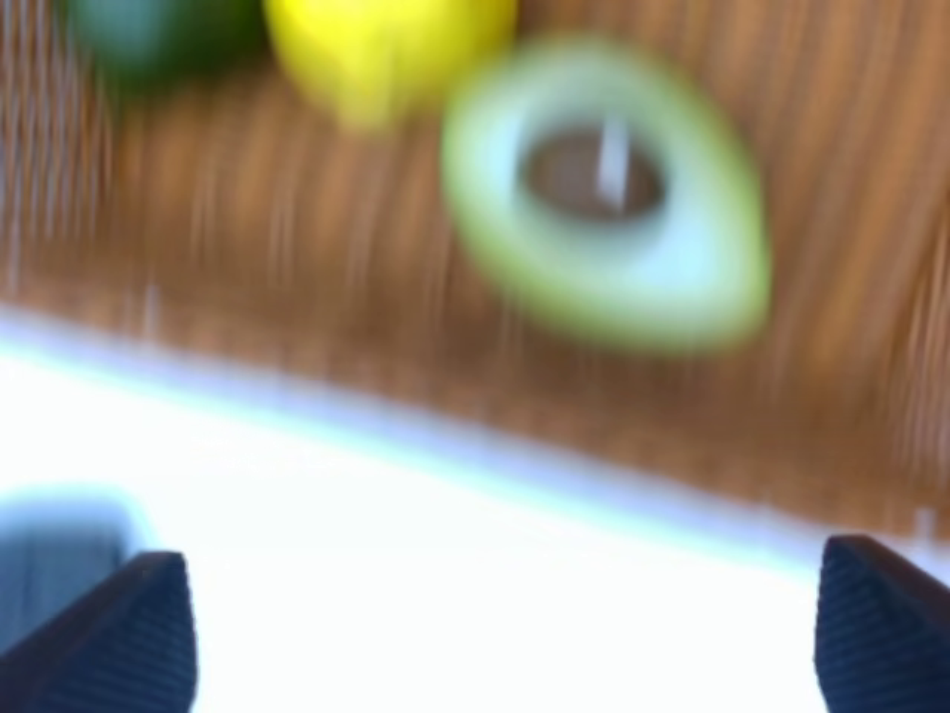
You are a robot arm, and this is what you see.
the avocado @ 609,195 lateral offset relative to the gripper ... 33 millimetres to the right
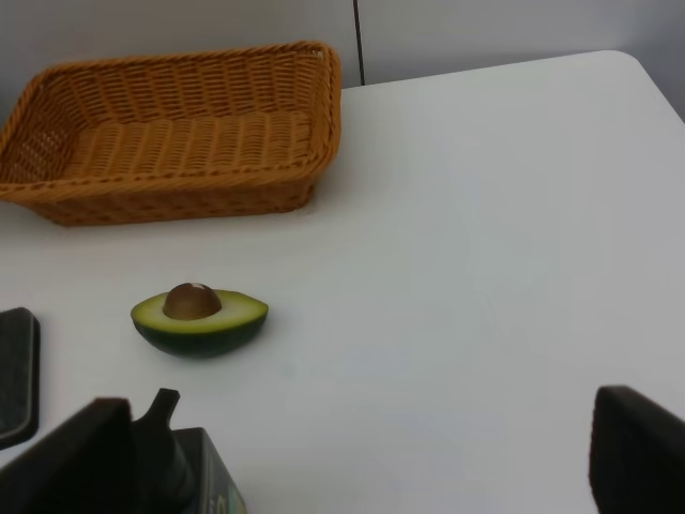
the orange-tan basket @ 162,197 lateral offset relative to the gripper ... 145 millimetres to the left
